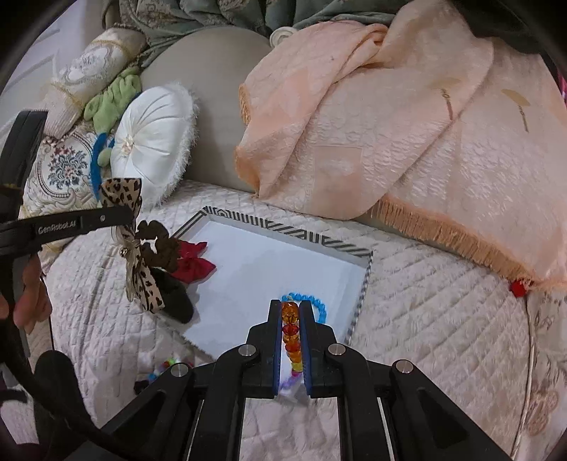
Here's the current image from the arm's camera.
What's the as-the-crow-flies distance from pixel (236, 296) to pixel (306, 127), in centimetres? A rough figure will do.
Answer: Roughly 32 centimetres.
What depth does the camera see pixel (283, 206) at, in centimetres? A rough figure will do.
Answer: Roughly 45 centimetres.
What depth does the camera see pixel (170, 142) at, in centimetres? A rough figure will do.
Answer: Roughly 43 centimetres.
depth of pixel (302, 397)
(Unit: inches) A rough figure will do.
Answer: Roughly 8 inches.
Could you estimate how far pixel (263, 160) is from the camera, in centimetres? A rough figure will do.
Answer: Roughly 41 centimetres.
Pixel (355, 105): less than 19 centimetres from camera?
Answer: No.
